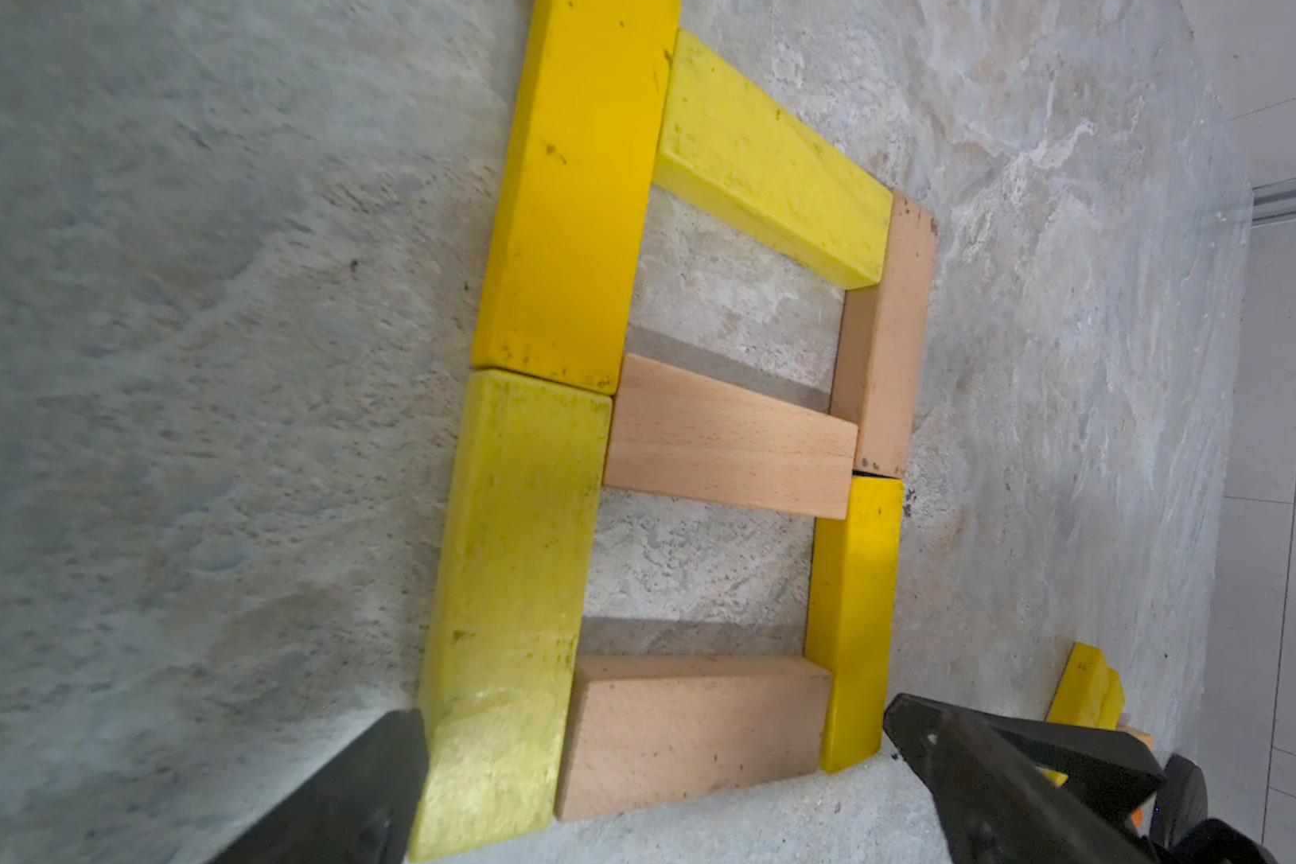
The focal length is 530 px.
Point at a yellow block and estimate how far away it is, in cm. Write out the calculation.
Position in the image: (743, 160)
Edges: (727, 222), (804, 124)
Span in pixels = √((804 - 727)² + (222 - 124)²) = 125 px
Actual span ≈ 3.3 cm
Distance = focal length · actual span / span in pixels = 530 · 3.3 / 125 = 14.0 cm
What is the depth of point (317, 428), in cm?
9.4
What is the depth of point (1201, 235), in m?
0.445
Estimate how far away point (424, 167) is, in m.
0.102
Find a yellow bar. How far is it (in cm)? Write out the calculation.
Position in the image: (500, 657)
Edges: (433, 612), (578, 633)
Span in pixels = √((578 - 433)² + (633 - 612)²) = 147 px
Actual span ≈ 2.9 cm
Distance = focal length · actual span / span in pixels = 530 · 2.9 / 147 = 10.5 cm
